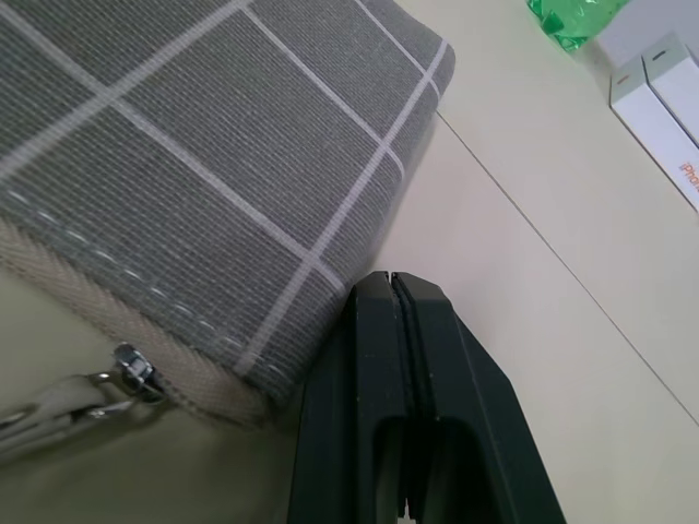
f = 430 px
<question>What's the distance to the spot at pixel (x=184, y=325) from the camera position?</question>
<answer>From the lens, the spot at pixel (x=184, y=325) is about 6.5 centimetres away.</answer>
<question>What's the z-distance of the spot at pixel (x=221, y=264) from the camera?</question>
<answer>Along the camera's viewing axis, the spot at pixel (x=221, y=264) is 6.9 centimetres out.</answer>
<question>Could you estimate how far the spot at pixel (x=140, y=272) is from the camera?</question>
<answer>The estimated depth of the spot at pixel (x=140, y=272) from the camera is 6.4 centimetres.</answer>
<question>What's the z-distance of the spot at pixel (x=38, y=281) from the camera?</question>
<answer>Seen from the camera, the spot at pixel (x=38, y=281) lies at a depth of 6.2 centimetres.</answer>
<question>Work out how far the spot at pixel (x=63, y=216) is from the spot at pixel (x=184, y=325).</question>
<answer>Measured point to point, the spot at pixel (x=63, y=216) and the spot at pixel (x=184, y=325) are 2.3 centimetres apart.</answer>
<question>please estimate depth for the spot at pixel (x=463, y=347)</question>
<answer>The camera sees the spot at pixel (x=463, y=347) at a depth of 6.5 centimetres.</answer>
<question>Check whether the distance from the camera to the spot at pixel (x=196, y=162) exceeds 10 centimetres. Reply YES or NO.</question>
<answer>NO</answer>
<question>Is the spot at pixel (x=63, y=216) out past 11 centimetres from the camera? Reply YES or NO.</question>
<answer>NO</answer>
